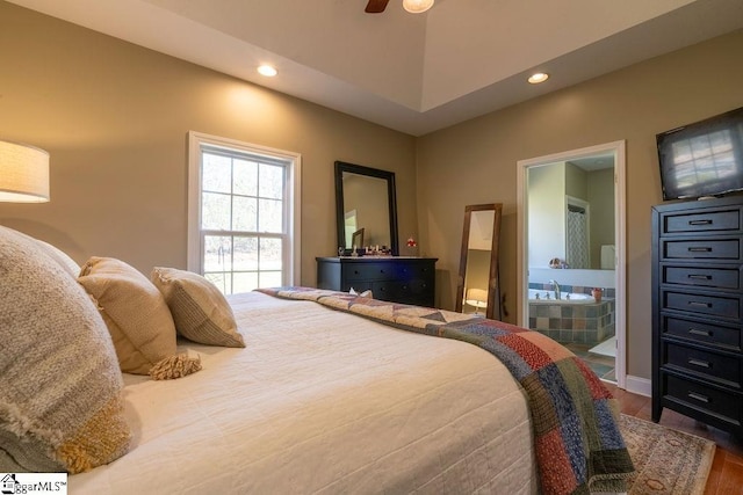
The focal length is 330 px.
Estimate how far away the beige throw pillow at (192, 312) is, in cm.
111.2
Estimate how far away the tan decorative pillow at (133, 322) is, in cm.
90.3
